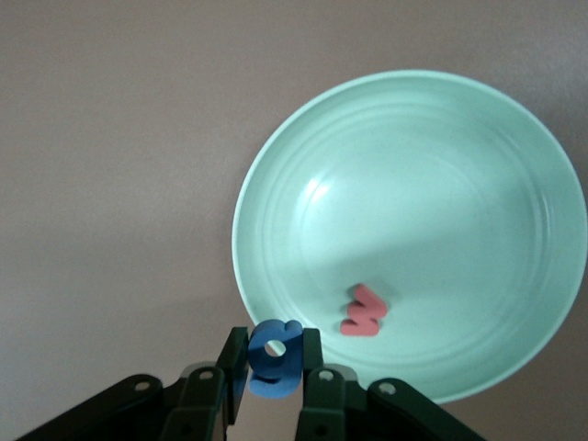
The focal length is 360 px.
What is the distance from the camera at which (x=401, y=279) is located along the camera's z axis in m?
0.231

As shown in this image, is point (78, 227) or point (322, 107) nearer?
point (322, 107)

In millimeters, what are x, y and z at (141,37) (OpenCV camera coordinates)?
(-101, -122, 229)

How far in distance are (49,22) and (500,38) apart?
0.285 meters

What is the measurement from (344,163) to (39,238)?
9.17 inches

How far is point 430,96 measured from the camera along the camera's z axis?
19.7cm

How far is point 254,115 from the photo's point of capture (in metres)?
0.229

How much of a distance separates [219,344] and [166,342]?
0.041 meters

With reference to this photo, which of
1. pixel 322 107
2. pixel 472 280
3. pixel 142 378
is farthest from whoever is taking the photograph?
pixel 472 280

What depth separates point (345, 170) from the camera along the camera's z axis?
223mm

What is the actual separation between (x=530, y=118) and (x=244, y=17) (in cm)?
17.4

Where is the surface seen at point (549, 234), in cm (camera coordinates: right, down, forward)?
(14.5, 0.6, 20.2)

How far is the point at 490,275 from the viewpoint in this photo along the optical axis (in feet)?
0.723

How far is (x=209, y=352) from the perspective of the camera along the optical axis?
0.866ft

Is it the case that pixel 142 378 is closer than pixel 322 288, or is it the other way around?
pixel 142 378

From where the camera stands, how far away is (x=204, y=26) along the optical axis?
22.3cm

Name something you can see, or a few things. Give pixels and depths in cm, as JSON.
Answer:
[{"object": "rounded blue lowercase letter", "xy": [274, 359], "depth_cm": 14.7}]

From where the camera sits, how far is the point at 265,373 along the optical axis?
5.67 inches
